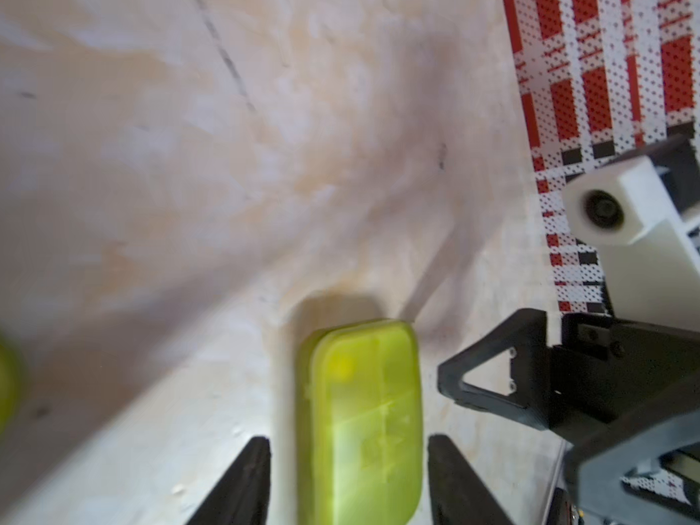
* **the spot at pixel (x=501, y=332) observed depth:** 8 in.
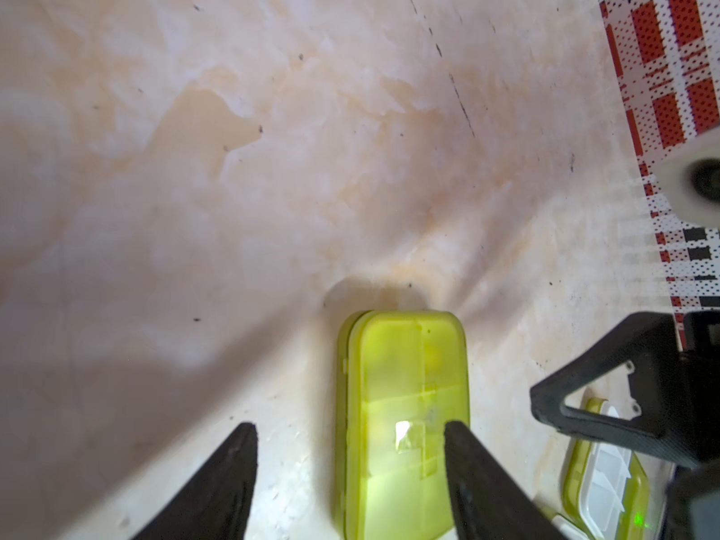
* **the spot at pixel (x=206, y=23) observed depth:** 5 in.
